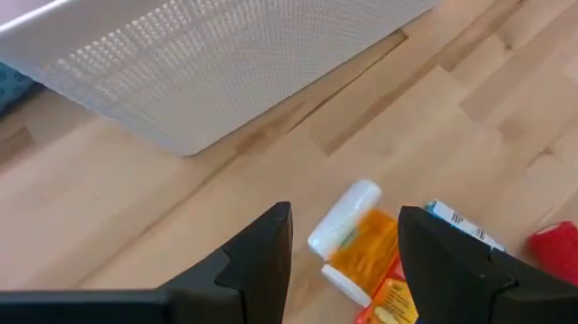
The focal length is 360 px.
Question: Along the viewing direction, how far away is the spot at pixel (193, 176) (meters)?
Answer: The spot at pixel (193, 176) sits about 0.349 m away.

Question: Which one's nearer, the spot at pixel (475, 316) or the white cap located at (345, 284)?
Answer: The closer one is the spot at pixel (475, 316).

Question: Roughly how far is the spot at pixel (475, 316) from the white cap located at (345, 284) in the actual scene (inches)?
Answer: Best guess: 9.5 in.

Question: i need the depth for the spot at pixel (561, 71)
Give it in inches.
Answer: It's 14.7 in away.

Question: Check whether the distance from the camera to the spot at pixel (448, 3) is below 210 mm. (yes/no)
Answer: no

